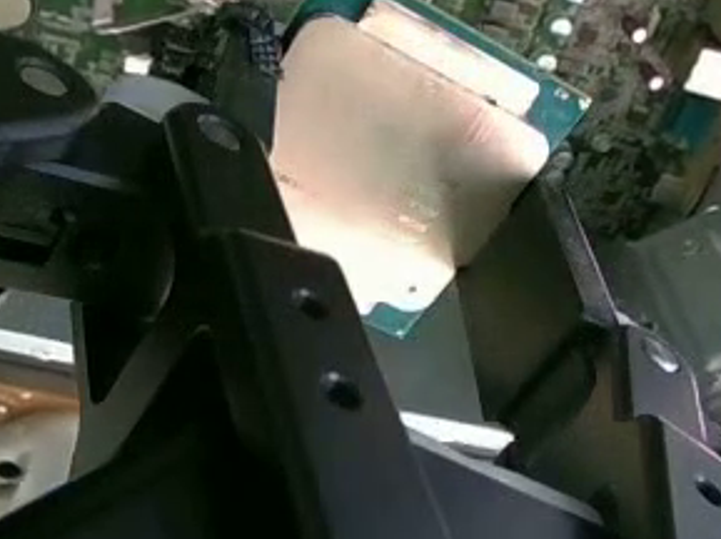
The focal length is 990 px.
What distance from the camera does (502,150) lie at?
152mm

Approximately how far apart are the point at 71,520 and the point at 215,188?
4.2 cm

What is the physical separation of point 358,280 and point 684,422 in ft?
0.21

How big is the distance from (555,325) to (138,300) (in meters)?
0.06

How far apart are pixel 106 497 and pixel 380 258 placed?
0.313ft

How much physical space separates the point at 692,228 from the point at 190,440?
1.048ft

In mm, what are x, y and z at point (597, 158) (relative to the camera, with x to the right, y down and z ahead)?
(98, -46, 412)

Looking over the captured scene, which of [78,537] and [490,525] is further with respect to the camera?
[490,525]

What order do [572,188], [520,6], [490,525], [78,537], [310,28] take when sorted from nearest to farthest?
[78,537] < [490,525] < [310,28] < [520,6] < [572,188]

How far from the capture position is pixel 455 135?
15.0cm

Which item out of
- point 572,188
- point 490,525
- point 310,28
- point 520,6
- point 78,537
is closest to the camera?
point 78,537

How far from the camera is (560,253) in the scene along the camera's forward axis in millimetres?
142

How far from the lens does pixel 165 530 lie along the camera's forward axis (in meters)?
0.07

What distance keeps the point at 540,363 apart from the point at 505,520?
0.154 feet

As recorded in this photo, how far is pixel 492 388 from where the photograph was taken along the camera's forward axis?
144 millimetres

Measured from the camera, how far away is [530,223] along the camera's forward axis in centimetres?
15.3

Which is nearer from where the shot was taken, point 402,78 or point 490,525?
point 490,525

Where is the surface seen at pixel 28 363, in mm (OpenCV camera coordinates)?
(-162, 46, 479)

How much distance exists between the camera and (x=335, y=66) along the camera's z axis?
0.466 ft

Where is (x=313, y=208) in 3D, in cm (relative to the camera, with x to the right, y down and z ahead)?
(-0.8, -1.0, 15.6)

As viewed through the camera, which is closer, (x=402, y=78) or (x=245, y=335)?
(x=245, y=335)

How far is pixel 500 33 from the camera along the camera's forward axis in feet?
1.23

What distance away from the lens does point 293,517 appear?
0.07m
